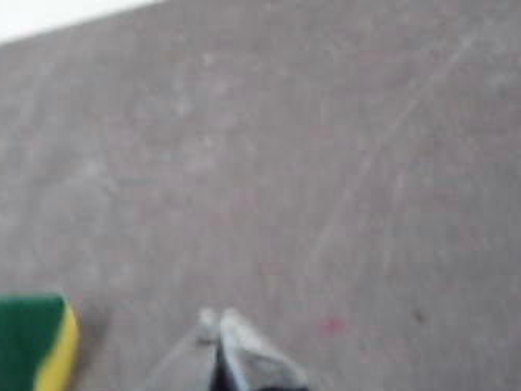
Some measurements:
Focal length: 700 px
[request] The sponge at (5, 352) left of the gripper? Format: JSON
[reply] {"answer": true}
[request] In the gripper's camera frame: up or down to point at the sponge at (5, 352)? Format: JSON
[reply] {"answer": "down"}
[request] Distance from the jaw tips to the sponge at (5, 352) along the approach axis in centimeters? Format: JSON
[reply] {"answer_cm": 16}
